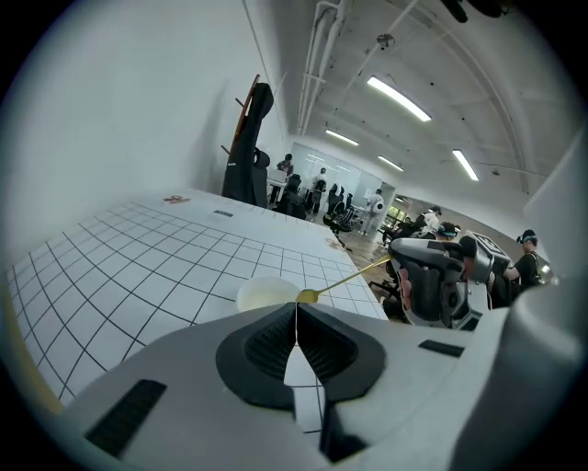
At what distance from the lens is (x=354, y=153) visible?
450.8 cm

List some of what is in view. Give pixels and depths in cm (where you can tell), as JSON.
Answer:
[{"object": "spoon", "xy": [344, 279]}, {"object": "cup", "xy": [265, 295], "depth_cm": 21.0}]

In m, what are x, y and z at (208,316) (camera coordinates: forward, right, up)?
(0.189, -0.146, -0.140)

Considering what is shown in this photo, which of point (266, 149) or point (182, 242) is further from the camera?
point (266, 149)

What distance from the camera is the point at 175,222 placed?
384 mm

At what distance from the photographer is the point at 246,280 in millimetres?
297

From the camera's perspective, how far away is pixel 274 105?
6.020 ft

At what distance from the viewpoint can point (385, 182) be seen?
4.70 metres

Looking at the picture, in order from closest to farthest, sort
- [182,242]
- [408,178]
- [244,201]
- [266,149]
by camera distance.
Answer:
[182,242], [244,201], [266,149], [408,178]

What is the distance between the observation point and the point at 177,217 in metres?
0.42

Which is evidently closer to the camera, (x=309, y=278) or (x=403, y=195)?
(x=309, y=278)

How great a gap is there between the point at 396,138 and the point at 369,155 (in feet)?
3.76

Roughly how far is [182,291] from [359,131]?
19.730 feet

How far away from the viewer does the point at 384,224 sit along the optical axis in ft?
15.55

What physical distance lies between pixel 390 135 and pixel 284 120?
367.8 cm

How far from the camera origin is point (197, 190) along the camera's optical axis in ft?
2.51

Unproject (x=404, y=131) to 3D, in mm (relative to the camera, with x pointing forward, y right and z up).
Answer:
(2965, 3338, 3132)

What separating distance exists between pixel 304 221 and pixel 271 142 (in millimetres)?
2665
